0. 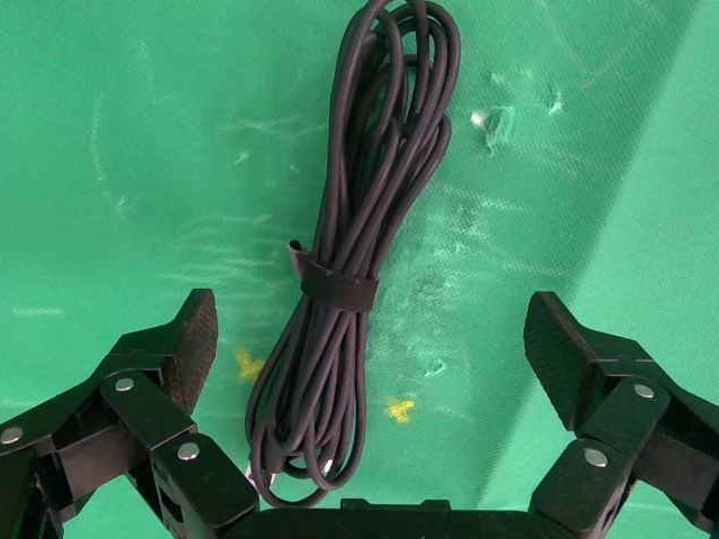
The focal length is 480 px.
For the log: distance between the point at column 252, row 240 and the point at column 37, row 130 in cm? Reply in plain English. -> The Euclidean distance from the point at column 252, row 240 to the point at column 37, row 130 measures 7.7 centimetres.
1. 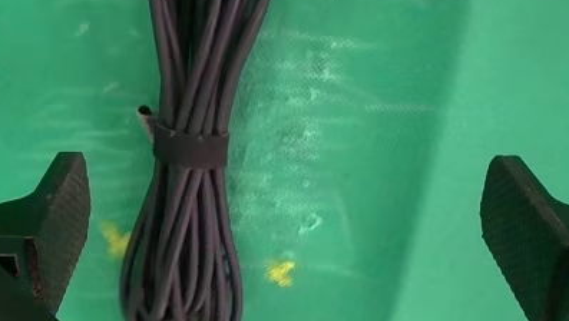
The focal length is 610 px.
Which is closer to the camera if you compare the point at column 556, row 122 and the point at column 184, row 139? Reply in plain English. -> Of the point at column 184, row 139 and the point at column 556, row 122, the one nearer the lens is the point at column 184, row 139.
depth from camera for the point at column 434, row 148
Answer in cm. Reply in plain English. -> The point at column 434, row 148 is at a depth of 22.2 centimetres.
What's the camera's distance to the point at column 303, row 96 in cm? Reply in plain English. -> The distance from the camera to the point at column 303, row 96 is 20.8 centimetres.
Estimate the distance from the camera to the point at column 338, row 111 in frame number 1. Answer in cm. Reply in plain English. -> By my estimate, the point at column 338, row 111 in frame number 1 is 21.2 centimetres from the camera.
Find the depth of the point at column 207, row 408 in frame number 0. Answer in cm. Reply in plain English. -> The depth of the point at column 207, row 408 in frame number 0 is 19.7 centimetres.
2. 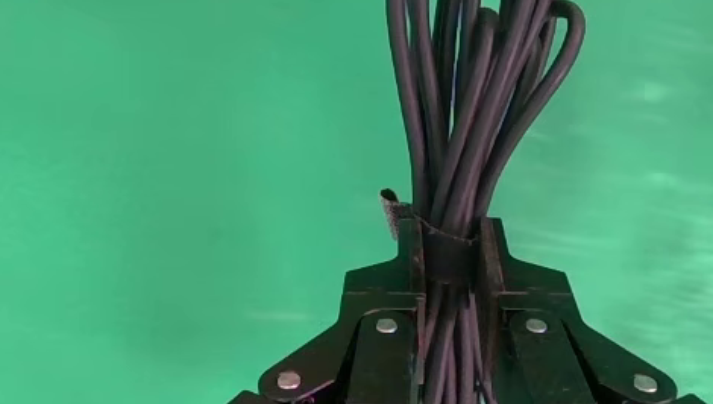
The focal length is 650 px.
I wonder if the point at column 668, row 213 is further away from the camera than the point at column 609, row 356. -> yes
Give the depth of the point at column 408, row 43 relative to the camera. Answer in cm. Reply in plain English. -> In camera coordinates, the point at column 408, row 43 has a depth of 14.7 centimetres.
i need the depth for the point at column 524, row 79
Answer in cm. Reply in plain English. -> The camera is separated from the point at column 524, row 79 by 14.8 centimetres.
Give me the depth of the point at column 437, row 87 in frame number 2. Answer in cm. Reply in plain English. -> Seen from the camera, the point at column 437, row 87 in frame number 2 lies at a depth of 14.8 centimetres.
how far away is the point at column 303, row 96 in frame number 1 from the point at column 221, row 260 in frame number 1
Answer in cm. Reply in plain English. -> The segment joining the point at column 221, row 260 in frame number 1 and the point at column 303, row 96 in frame number 1 has a length of 6.3 centimetres.
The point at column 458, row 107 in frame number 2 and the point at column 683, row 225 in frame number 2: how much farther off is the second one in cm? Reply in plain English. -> The difference in camera distance, the point at column 683, row 225 in frame number 2 minus the point at column 458, row 107 in frame number 2, is 5.7 centimetres.
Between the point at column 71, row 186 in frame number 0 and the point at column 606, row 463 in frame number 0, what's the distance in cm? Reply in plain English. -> The straight-line distance between the point at column 71, row 186 in frame number 0 and the point at column 606, row 463 in frame number 0 is 17.0 centimetres.
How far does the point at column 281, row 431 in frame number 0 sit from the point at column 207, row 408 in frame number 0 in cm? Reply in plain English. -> The real-world distance between the point at column 207, row 408 in frame number 0 and the point at column 281, row 431 in frame number 0 is approximately 4.9 centimetres.
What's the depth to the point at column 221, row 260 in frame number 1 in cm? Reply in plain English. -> The photo places the point at column 221, row 260 in frame number 1 at a depth of 21.3 centimetres.
